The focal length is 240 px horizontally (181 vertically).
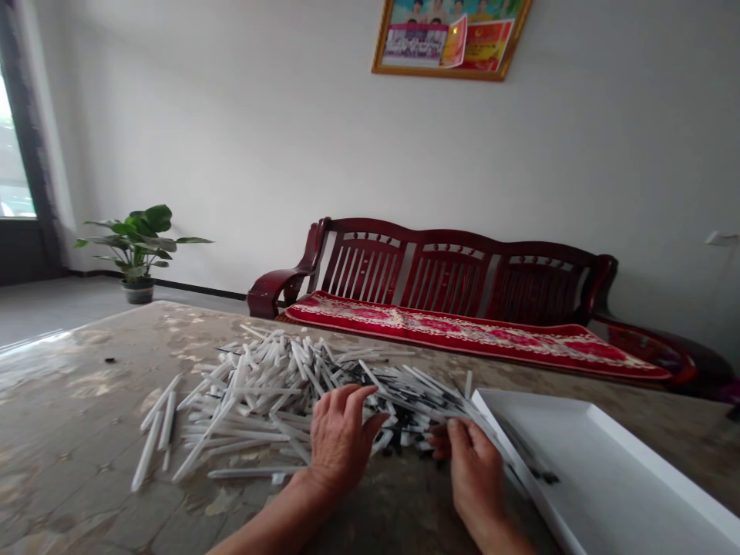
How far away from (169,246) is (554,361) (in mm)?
2088

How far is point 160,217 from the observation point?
4.621 feet

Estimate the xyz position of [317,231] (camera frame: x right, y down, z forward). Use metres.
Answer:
(-0.316, -0.365, 1.420)

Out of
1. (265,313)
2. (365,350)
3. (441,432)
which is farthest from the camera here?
(265,313)

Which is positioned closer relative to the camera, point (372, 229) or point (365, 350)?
point (365, 350)

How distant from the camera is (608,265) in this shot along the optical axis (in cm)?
140.2

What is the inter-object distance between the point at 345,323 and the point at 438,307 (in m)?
0.70

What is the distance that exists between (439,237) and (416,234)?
14.0cm

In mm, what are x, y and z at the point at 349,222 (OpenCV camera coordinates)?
(-122, -434, 1428)

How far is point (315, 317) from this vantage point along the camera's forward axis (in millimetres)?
1042

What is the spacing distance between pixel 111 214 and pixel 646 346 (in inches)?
128.71

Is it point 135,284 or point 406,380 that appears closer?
point 406,380

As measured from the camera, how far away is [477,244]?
1480 mm

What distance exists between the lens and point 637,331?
1.16m

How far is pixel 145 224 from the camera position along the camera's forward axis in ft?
4.97

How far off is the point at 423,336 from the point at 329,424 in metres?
0.76

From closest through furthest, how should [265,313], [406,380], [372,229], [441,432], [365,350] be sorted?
[441,432] < [406,380] < [365,350] < [265,313] < [372,229]

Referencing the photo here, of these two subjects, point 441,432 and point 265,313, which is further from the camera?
point 265,313

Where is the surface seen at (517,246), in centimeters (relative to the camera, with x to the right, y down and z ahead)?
(86.4, -24.0, 146.5)

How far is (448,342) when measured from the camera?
1.02m

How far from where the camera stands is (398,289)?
1488 millimetres

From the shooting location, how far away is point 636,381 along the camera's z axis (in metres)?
1.00

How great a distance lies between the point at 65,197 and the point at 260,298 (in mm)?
2059
